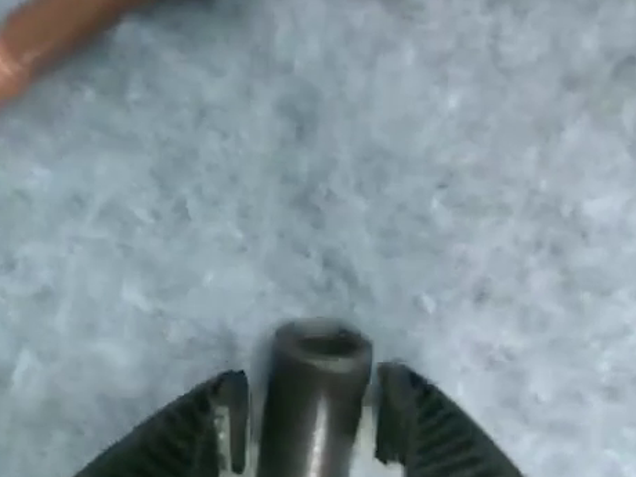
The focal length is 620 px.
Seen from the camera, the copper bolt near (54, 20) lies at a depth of 9.1 cm.
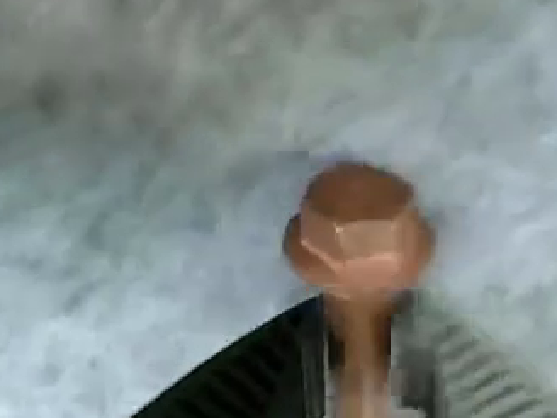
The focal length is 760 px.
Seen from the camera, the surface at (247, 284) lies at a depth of 12.1 cm.
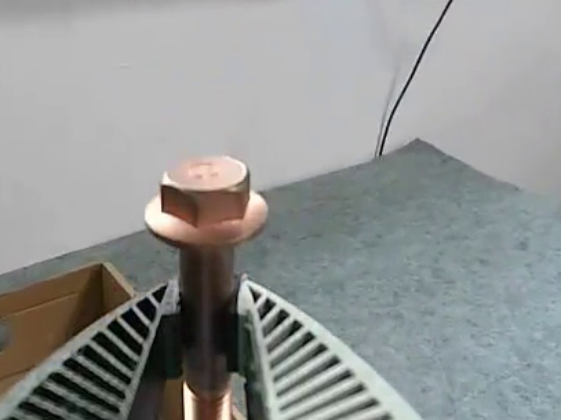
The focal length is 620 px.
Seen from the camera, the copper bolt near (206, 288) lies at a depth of 11.6 cm.
